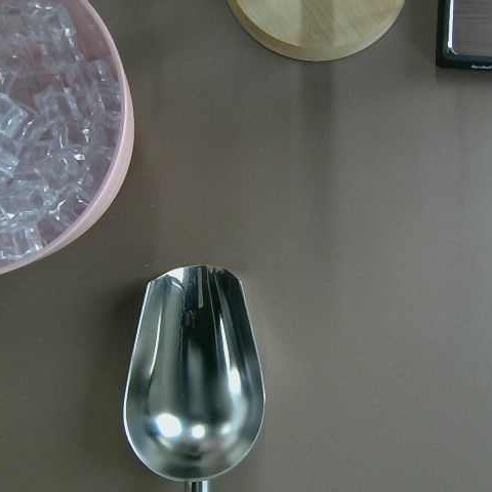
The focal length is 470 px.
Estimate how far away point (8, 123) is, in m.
0.316
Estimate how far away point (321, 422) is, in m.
0.361
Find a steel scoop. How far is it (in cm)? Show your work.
Location: (195, 394)
Endpoints: (130, 367), (263, 388)
Apparent span = √((263 − 130)² + (388 − 367)²) = 135 px
Real span ≈ 9.4 cm
Depth = focal length × real span ÷ apparent span = 470 × 9.4 ÷ 135 = 32.7 cm
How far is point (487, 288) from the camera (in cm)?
36.6
